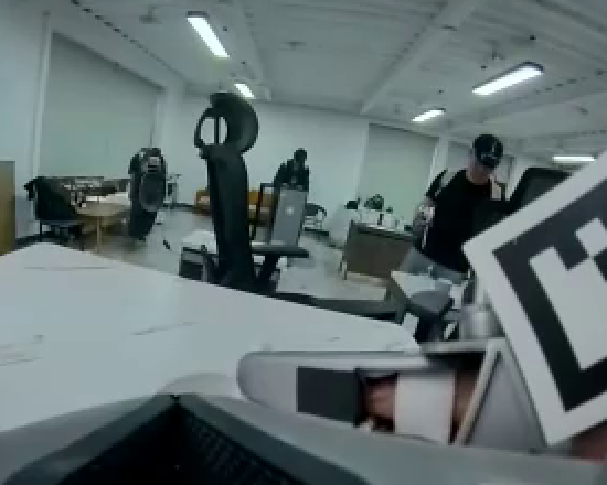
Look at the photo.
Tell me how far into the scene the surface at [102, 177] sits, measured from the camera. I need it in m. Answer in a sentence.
The camera is 3.94 metres from the surface at [102, 177].
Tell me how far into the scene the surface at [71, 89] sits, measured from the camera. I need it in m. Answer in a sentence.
The camera is 2.93 metres from the surface at [71, 89].
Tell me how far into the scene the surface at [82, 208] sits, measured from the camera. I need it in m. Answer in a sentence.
The camera is 3.02 metres from the surface at [82, 208].
